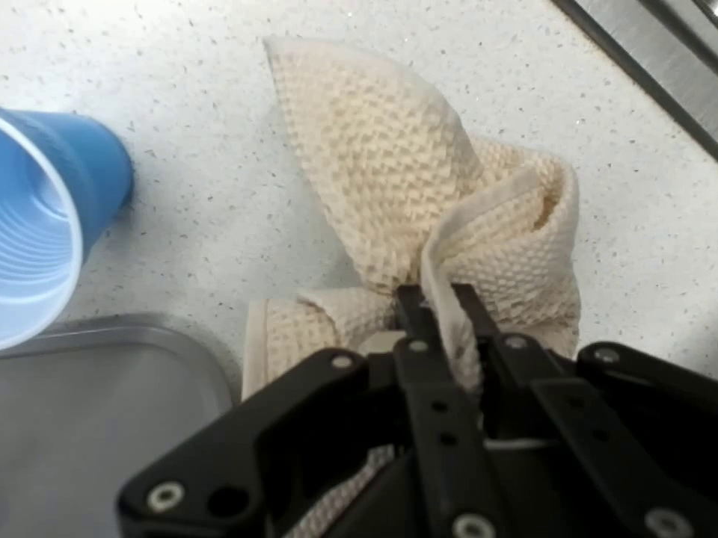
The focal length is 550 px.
Operator: closer one? the beige waffle-weave towel @ (370,150) / the point at (705,29)
Tell me briefly.
Robot: The beige waffle-weave towel @ (370,150) is closest.
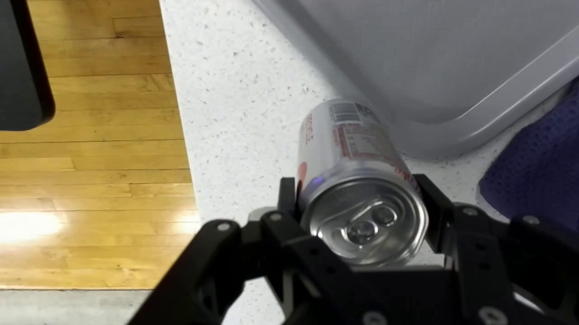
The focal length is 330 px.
Operator: closer one? the point at (339,276) / the silver soda can @ (348,154)
Tell me briefly.
Robot: The point at (339,276) is closest.
